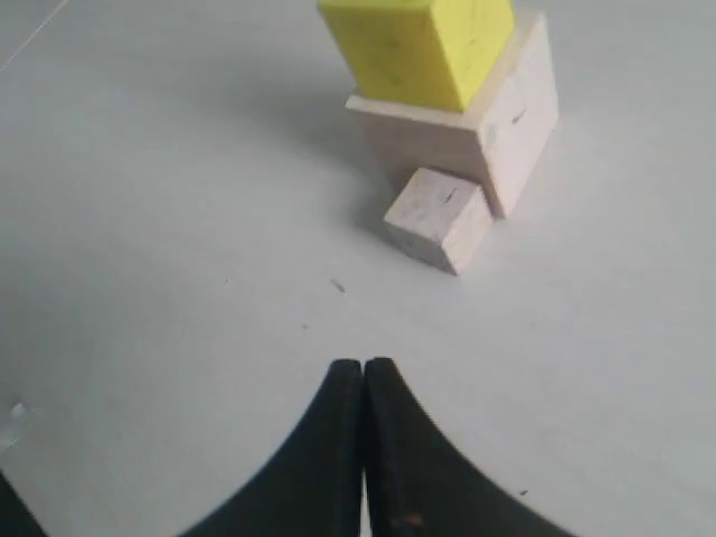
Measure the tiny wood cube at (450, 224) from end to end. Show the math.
Actual span: about 5.1 cm
Edge pixels: (400, 194), (479, 242)
Span in the image = sqrt((479 - 400)^2 + (242 - 194)^2) = 92 px
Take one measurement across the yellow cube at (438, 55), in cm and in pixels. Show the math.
Actual span: about 7.5 cm
Edge pixels: (344, 55), (498, 55)
Span in the image = 498 - 344 = 154 px
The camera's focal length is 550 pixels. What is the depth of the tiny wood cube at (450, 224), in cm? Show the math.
Depth = focal length * actual span / span in the image = 550 * 5.1 / 92 = 30.5 cm
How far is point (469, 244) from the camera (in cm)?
30.4
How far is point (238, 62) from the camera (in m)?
0.52
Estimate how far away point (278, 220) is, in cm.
39.0
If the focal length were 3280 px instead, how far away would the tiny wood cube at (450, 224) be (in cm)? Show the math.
Depth = focal length * actual span / span in the image = 3280 * 5.1 / 92 = 181.8 cm
